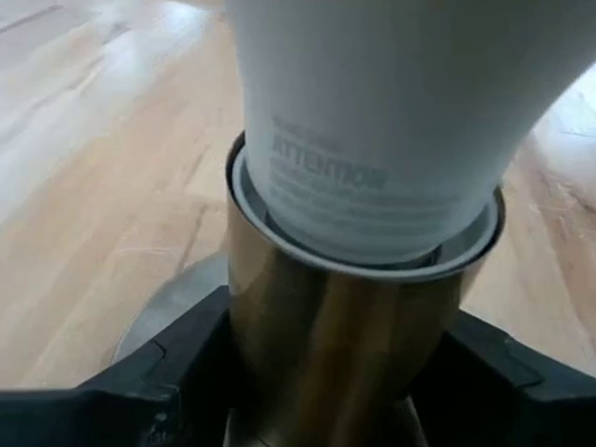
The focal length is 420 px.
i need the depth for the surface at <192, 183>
183 mm
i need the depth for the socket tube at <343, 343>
63 mm
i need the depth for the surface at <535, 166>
219 mm
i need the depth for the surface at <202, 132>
213 mm
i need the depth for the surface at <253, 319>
70 mm
